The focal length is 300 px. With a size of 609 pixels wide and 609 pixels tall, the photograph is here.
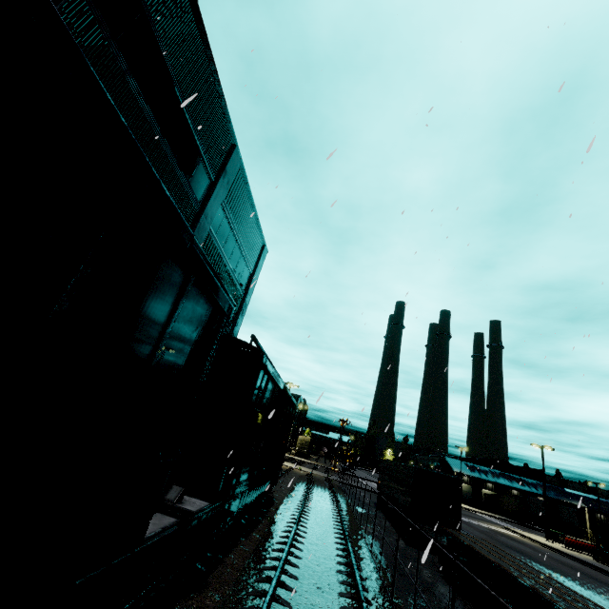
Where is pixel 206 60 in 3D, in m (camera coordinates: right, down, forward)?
(-3.67, -9.17, 11.45)

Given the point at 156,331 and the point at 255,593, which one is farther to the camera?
the point at 255,593

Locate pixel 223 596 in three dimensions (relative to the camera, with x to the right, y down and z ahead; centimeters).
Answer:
(-169, 607, 634)

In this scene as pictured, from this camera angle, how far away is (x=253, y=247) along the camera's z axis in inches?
797

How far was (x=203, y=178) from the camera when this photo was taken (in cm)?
1302

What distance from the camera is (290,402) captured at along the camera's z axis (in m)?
14.8

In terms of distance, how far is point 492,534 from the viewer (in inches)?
1158

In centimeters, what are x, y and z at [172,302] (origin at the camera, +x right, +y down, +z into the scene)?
(-152, -3, 352)

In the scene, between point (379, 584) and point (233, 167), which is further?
point (233, 167)

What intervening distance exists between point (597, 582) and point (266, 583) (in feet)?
86.2

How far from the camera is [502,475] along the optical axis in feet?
210

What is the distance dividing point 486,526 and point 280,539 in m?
36.7

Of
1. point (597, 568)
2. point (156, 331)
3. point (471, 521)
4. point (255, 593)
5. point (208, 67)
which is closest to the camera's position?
point (156, 331)

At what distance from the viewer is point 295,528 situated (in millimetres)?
11312

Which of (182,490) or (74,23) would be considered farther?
(74,23)

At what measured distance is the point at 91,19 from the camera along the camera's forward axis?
7.03 m

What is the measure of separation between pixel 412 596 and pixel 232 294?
15191mm

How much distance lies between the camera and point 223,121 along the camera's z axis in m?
13.4

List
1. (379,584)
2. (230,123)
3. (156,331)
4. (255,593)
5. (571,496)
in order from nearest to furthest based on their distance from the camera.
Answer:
(156,331) < (255,593) < (379,584) < (230,123) < (571,496)

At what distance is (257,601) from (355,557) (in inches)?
215

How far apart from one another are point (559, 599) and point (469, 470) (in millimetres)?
67191

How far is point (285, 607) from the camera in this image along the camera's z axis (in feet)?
20.9

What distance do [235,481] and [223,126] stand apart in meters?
13.8
